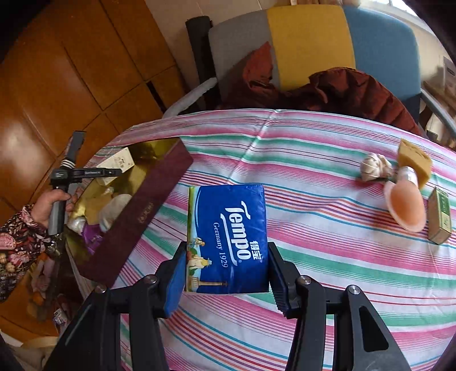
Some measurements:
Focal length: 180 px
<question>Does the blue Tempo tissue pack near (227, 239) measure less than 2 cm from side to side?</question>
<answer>nope</answer>
